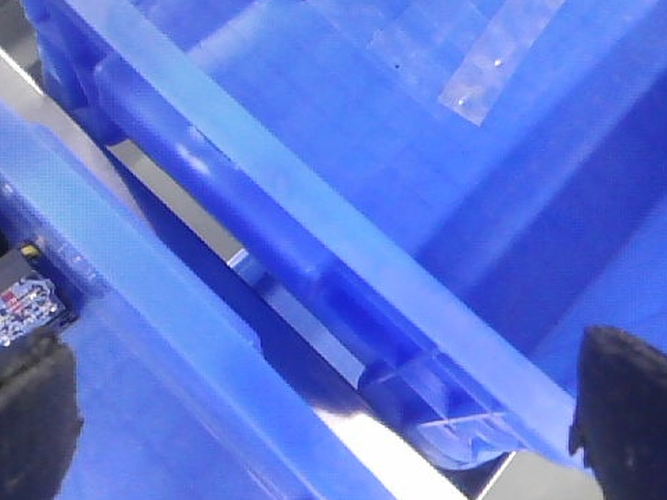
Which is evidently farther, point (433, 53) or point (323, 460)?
point (433, 53)

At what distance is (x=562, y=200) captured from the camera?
16.55 inches

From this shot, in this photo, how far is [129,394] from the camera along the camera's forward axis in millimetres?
344

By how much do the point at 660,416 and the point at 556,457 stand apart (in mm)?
119

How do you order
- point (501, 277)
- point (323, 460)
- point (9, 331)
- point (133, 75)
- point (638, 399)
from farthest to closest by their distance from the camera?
point (501, 277) → point (9, 331) → point (133, 75) → point (323, 460) → point (638, 399)

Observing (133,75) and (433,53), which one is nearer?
(133,75)

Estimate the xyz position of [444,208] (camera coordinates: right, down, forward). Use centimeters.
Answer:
(6.6, -2.5, 40.8)

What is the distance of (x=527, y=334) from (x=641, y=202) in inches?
4.58

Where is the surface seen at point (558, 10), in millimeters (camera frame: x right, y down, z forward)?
(154, -164, 469)

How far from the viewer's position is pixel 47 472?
10.7 cm

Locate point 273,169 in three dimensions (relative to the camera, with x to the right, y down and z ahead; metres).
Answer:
(-0.020, -0.026, 0.222)

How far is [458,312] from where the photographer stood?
0.211 m

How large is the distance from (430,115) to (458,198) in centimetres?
5.6

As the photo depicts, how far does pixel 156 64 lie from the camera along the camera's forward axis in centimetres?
23.1

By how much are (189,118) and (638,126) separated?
1.083 feet

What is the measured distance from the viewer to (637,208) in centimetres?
42.3

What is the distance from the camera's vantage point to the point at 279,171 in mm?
222

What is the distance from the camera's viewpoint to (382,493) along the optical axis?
0.191m

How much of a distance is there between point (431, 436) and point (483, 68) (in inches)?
9.48

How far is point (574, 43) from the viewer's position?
1.517 ft

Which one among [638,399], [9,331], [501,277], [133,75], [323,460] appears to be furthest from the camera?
[501,277]

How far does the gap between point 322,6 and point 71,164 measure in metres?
0.265

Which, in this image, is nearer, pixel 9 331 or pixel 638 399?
pixel 638 399
